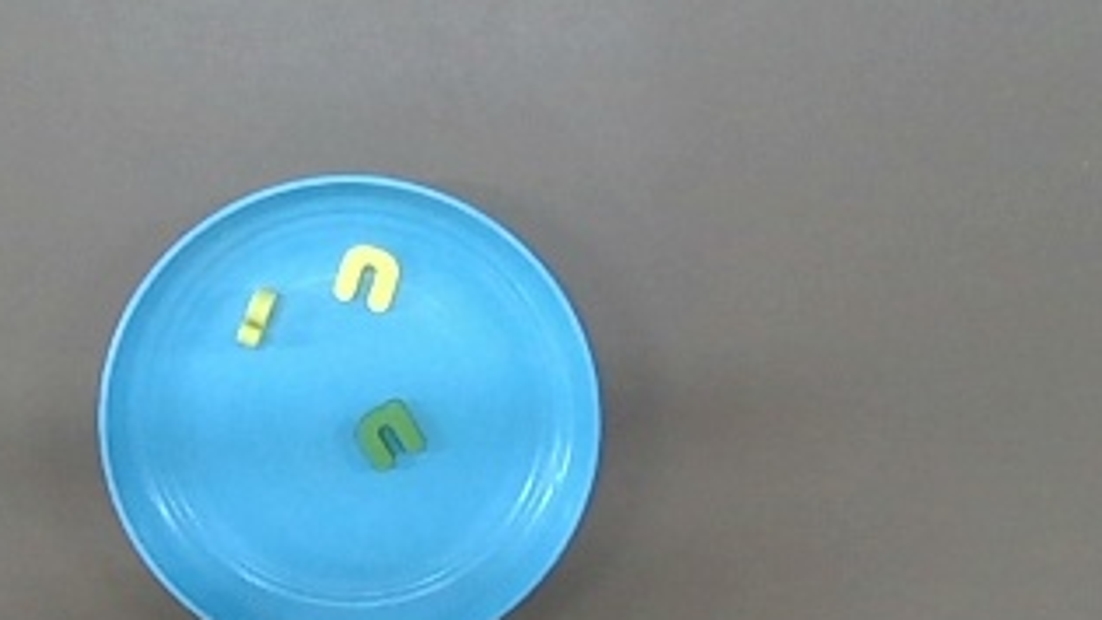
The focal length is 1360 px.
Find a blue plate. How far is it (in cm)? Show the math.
Pixel: (330, 523)
Edges: (99, 422), (599, 422)
Span in the image = 599 − 99 = 500 px
True span ≈ 19.7 cm
Distance from the camera = focal length × true span ÷ span in the image = 1360 × 19.7 ÷ 500 = 53.6 cm
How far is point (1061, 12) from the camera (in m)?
0.534
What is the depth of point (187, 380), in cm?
54.7
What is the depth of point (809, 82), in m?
0.538
